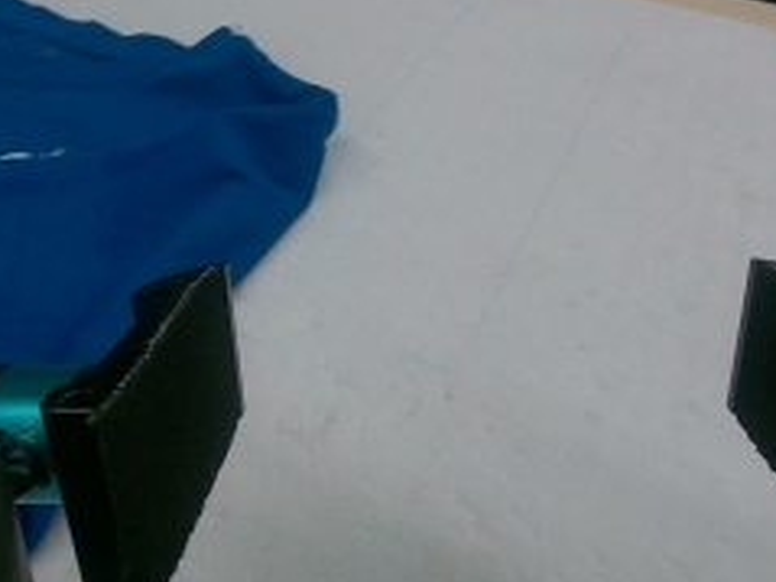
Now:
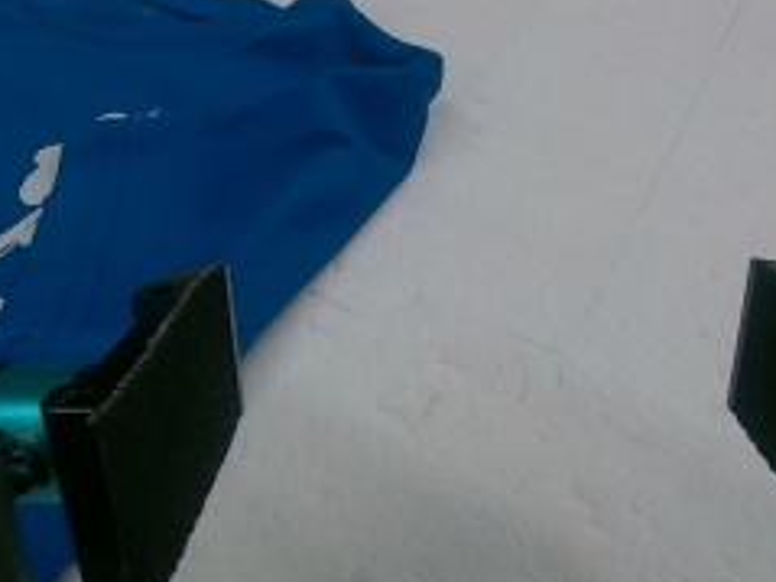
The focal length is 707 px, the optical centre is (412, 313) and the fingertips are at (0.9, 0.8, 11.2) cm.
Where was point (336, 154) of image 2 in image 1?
[236, 189]
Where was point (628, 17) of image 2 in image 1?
[519, 54]
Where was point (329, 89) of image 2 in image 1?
[231, 126]
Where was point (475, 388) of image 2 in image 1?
[368, 407]
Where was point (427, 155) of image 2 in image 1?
[326, 188]
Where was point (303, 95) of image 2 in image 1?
[205, 133]
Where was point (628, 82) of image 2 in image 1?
[518, 115]
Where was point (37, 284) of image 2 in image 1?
out of view
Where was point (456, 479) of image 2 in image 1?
[348, 494]
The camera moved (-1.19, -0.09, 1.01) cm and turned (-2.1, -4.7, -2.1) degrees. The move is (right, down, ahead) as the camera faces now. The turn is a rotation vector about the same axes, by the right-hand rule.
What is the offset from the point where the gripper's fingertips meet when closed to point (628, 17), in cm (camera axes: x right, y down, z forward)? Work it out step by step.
Same point in image 1: (519, 54)
Lens distortion: small
Corrected for the turn = (519, 54) rotated by (2.1, 4.7, 2.1) degrees = (591, 25)
Shift in x = 591 - 628 = -37 px
Pixels from centre = 591 - 412 = 179 px
Depth = (focal length * move right - pixels from centre * move ahead) / shift = (707 * (-1.19) - 179 * 1.01) / (-37) = (-841.33 - 180.79) / (-37) = -1022.12 / (-37) = 27.6 cm
Right of the camera = (x - centre x) * depth / focal length = (628 - 412) * 27.6 / 707 = 8.4 cm
Down from the camera = (y - centre y) * depth / focal length = (17 - 313) * 27.6 / 707 = -11.6 cm
From the fingertips = (right, down, depth) - fingertips = (8.4, -11.6, 27.6) - (0.9, 0.8, 11.2) = (7.5, -12.4, 16.4) cm
Between the fingers? no
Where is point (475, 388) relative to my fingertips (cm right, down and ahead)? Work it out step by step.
Same point in image 1: (368, 407)
Lens distortion: small
Corrected for the turn = (368, 407) rotated by (2.1, 4.7, 2.1) degrees = (423, 380)
Shift in x = 423 - 475 = -52 px
Pixels from centre = 423 - 412 = 11 px
Depth = (focal length * move right - pixels from centre * move ahead) / shift = (707 * (-1.19) - 11 * 1.01) / (-52) = (-841.33 - 11.11) / (-52) = -852.44 / (-52) = 16.4 cm
Right of the camera = (x - centre x) * depth / focal length = (475 - 412) * 16.4 / 707 = 1.5 cm
Down from the camera = (y - centre y) * depth / focal length = (388 - 313) * 16.4 / 707 = 1.7 cm
From the fingertips = (right, down, depth) - fingertips = (1.5, 1.7, 16.4) - (0.9, 0.8, 11.2) = (0.6, 0.9, 5.2) cm
Between the fingers? no
